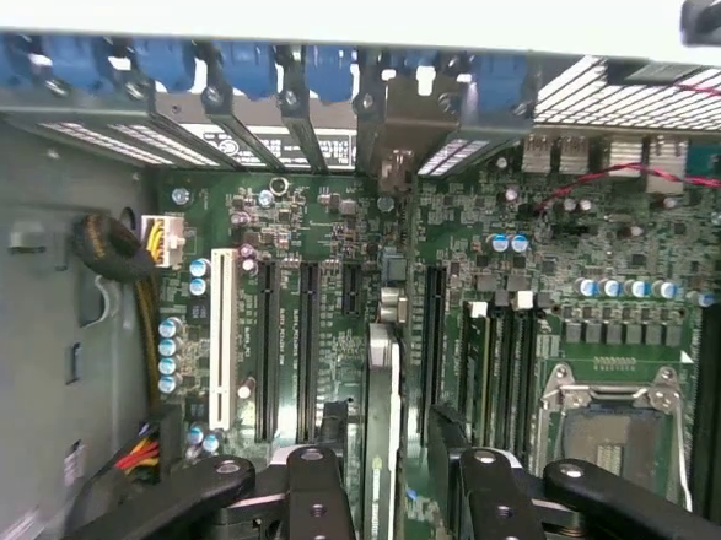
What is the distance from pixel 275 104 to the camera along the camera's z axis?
0.131m

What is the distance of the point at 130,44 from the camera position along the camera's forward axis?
0.121m

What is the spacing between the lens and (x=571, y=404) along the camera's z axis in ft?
0.788

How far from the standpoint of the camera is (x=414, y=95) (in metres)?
0.126

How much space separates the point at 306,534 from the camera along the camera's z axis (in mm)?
76

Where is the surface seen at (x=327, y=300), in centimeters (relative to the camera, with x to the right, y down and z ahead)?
(-1.6, 1.5, 24.1)

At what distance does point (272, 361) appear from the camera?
0.241 m

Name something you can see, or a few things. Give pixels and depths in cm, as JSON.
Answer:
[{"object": "gpu", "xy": [380, 433], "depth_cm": 17.3}, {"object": "motherboard", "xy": [333, 311], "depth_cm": 24.1}]

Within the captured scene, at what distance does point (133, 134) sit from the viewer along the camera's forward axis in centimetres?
15.5

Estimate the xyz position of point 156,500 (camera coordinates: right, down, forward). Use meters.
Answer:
(-0.037, 0.042, 0.088)

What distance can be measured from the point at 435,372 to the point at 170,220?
0.145 meters

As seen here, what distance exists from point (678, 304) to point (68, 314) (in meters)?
0.279

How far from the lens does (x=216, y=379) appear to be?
0.758 ft

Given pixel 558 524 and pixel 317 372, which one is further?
pixel 317 372

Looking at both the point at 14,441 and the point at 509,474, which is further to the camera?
the point at 14,441

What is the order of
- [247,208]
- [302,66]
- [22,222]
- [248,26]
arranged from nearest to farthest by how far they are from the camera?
[248,26] < [302,66] < [22,222] < [247,208]

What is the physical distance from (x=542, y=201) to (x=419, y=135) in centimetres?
10.7

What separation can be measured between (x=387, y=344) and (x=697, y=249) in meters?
0.180
